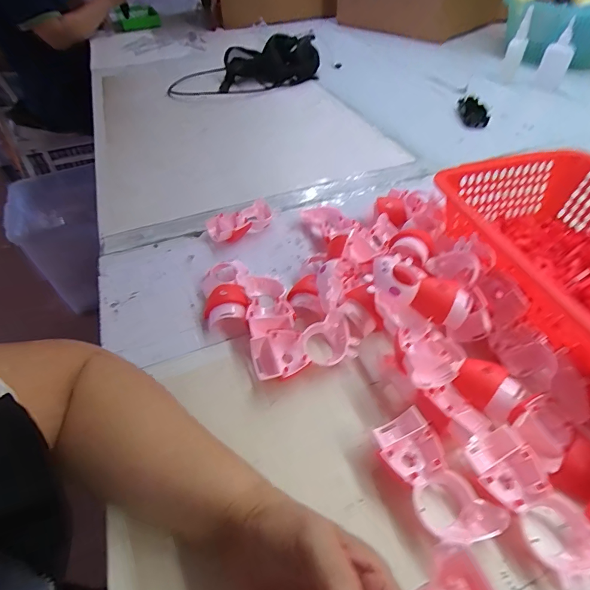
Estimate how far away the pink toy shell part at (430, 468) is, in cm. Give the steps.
Edge pixels: (384, 424), (487, 540)
Real size ≈ 12.1 cm
Size in pixels = sqrt((487 - 384)^2 + (540 - 424)^2) = 155 px
Focal length ≈ 380 px
Depth = focal length * real size / size in pixels = 380 * 12.1 / 155 = 29.7 cm
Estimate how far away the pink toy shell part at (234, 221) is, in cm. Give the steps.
Edge pixels: (208, 234), (271, 211)
Real size ≈ 9.6 cm
Size in pixels = sqrt((271 - 208)^2 + (234 - 211)^2) = 67 px
Depth = focal length * real size / size in pixels = 380 * 9.6 / 67 = 54.4 cm
